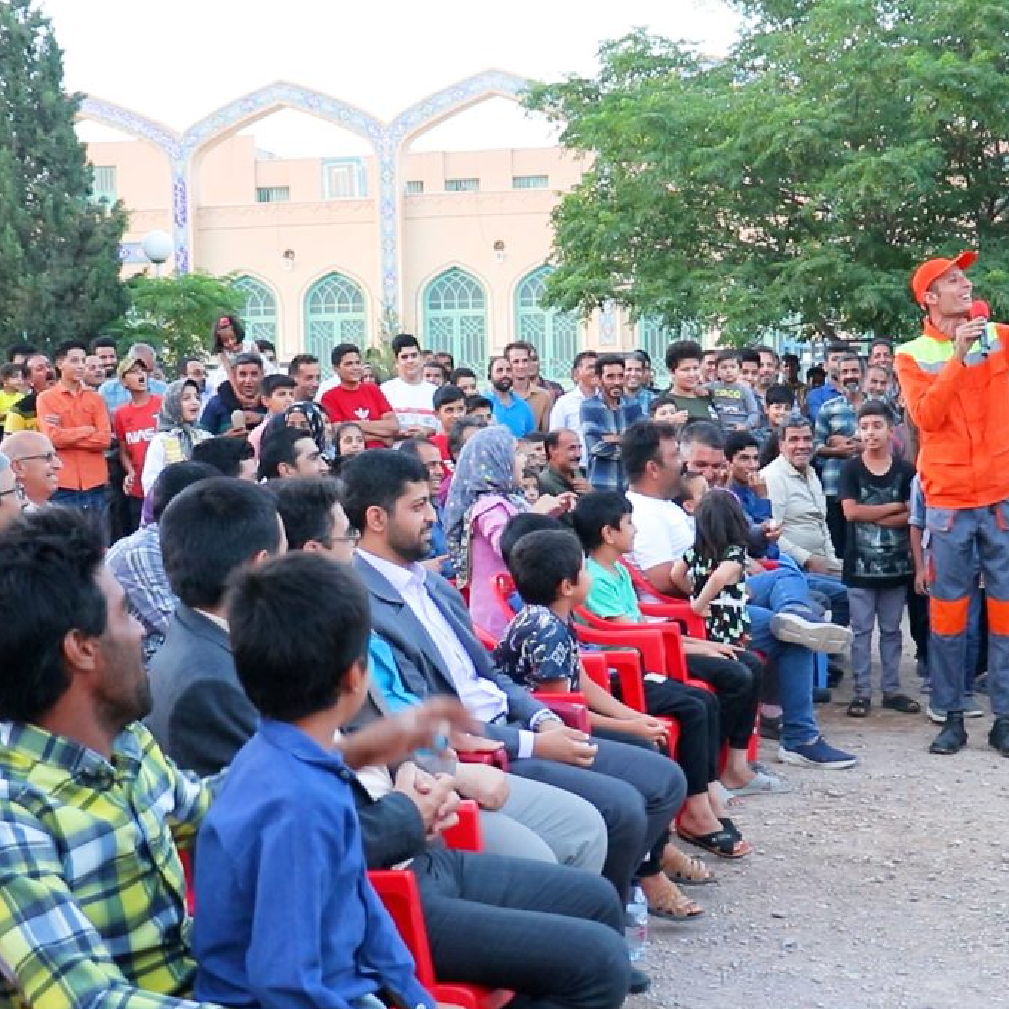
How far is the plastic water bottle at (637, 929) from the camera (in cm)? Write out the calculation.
Edges: (636, 885), (636, 963)
True size ≈ 20.6 cm
Apparent size = 963 - 885 = 78 px
Focal length ≈ 1510 px
Depth = focal length × true size / apparent size = 1510 × 20.6 / 78 = 398.8 cm
